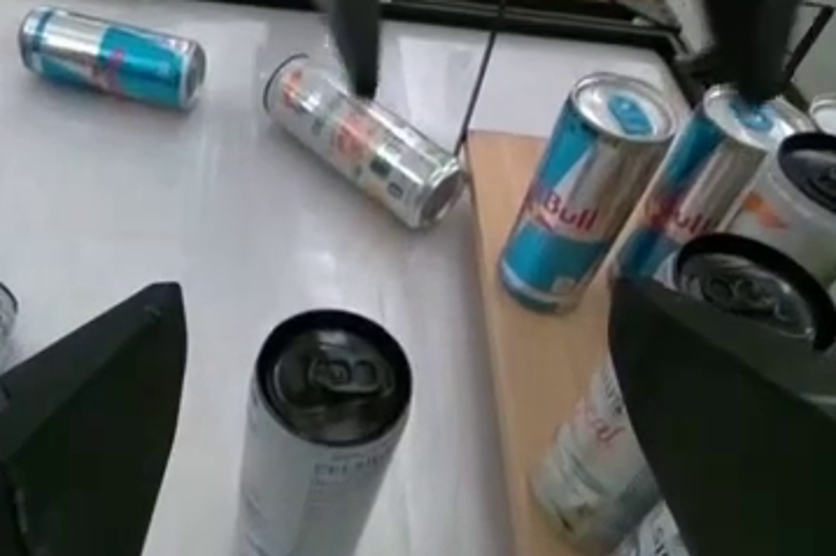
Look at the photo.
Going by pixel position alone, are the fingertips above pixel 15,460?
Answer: Yes.
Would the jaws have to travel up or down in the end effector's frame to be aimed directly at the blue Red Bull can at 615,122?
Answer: Down.
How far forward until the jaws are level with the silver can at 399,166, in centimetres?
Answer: About 38.3 centimetres.
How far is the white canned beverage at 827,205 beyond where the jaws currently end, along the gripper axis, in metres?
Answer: About 0.173 metres.
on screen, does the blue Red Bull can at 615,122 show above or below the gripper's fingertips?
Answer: Above.
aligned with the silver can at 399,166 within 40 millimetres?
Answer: No.
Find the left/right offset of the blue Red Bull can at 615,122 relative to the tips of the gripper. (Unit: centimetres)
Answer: Right by 12.5 centimetres.
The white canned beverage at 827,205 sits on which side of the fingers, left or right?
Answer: Right.
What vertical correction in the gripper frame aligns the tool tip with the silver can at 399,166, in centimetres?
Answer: Down by 10.0 centimetres.
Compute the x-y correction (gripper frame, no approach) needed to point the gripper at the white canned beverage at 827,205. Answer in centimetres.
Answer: Right by 18.4 centimetres, down by 4.8 centimetres.
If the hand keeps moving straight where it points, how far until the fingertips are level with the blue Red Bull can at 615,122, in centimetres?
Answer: About 24.3 centimetres.
